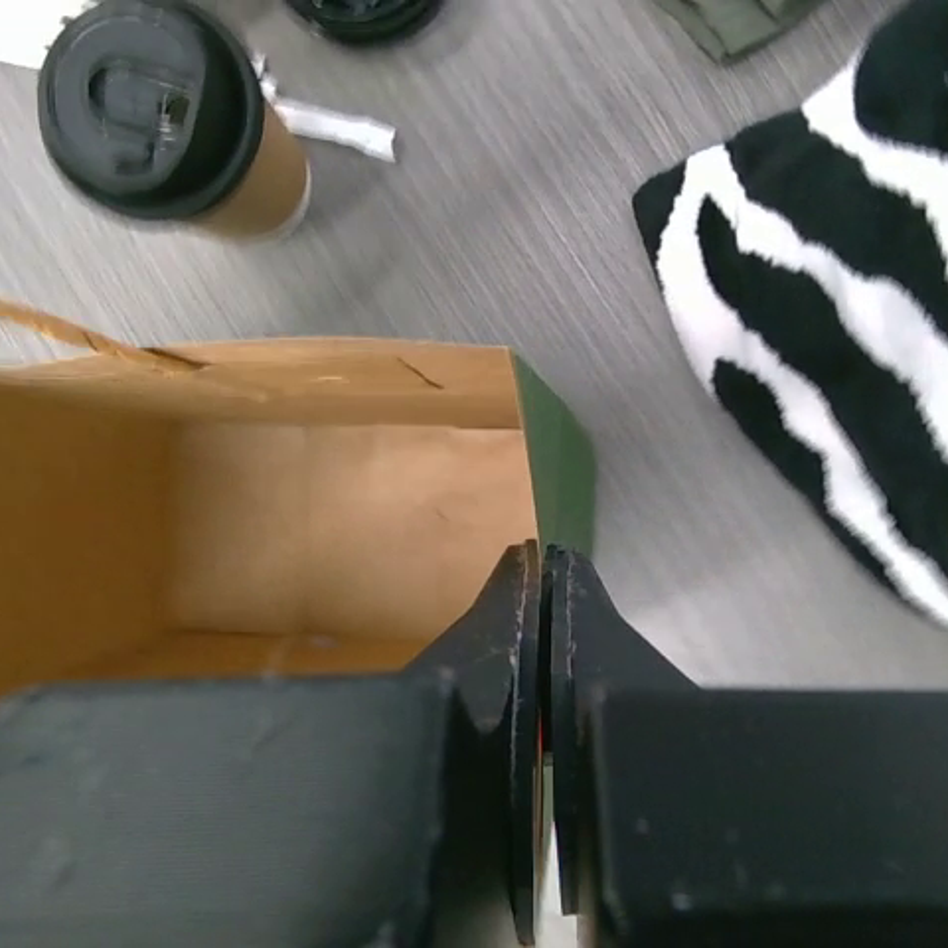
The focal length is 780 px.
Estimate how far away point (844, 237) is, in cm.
30.0
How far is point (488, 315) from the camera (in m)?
0.39
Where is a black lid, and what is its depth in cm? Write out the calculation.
Position in the image: (153, 103)
Edge pixels: (40, 109), (263, 109)
Apparent size = 263 - 40 = 223 px
Real size ≈ 8.3 cm
Distance from the camera = focal length · real size / apparent size = 780 · 8.3 / 223 = 29.0 cm
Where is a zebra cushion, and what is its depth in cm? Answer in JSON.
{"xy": [925, 275], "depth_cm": 27.3}
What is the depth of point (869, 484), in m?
0.34
